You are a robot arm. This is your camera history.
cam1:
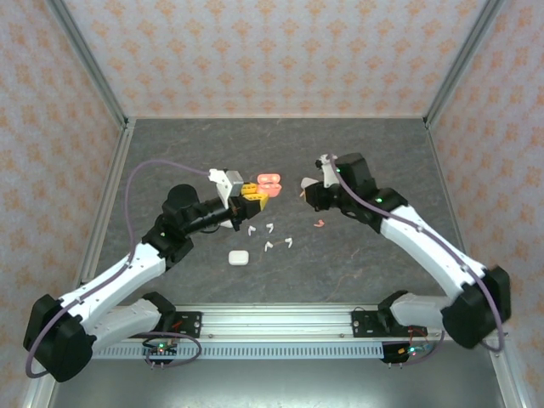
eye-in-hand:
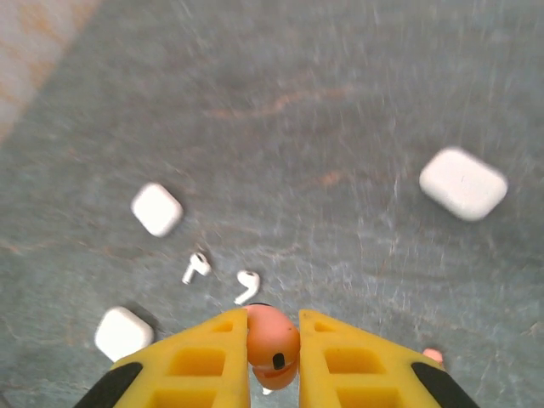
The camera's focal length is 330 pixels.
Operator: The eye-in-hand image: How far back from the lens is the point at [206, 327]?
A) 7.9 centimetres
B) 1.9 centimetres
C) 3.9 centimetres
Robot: A
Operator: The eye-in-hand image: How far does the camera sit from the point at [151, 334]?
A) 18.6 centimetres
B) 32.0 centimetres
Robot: B
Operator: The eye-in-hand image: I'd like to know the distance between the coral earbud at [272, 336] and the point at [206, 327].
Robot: 1.6 centimetres.
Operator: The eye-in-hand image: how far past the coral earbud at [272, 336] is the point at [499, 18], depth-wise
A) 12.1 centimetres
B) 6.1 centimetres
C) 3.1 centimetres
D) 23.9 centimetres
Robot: D
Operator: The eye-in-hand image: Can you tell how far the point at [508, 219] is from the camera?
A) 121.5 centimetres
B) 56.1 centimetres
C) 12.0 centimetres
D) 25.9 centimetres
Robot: D
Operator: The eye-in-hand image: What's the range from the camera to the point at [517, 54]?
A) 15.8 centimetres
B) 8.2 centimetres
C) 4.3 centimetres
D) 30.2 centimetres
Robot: D
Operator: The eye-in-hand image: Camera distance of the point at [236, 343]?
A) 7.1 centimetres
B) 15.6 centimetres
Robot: A
